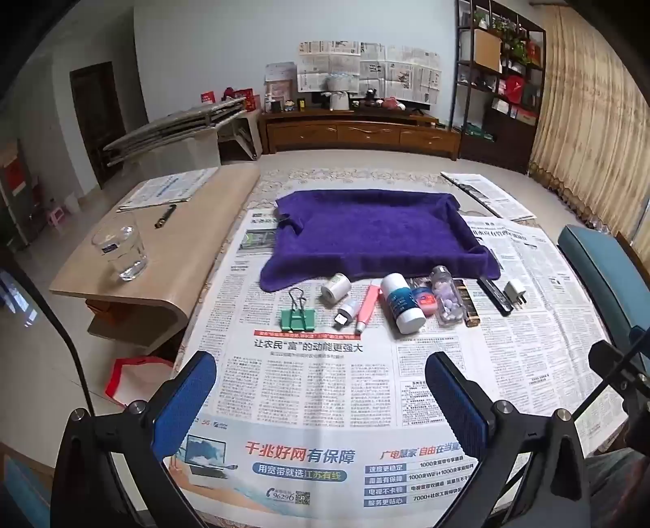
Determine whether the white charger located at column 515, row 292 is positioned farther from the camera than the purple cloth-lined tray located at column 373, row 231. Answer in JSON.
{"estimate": false}
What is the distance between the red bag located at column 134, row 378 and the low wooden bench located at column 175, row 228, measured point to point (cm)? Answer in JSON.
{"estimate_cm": 37.0}
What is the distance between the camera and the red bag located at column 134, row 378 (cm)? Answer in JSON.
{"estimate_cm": 43.8}
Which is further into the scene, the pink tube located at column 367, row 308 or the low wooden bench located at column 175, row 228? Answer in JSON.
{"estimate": "low wooden bench"}
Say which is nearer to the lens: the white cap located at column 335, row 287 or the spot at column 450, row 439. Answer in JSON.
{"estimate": "spot at column 450, row 439"}
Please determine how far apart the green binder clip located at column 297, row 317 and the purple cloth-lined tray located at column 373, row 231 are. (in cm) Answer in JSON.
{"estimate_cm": 22.3}
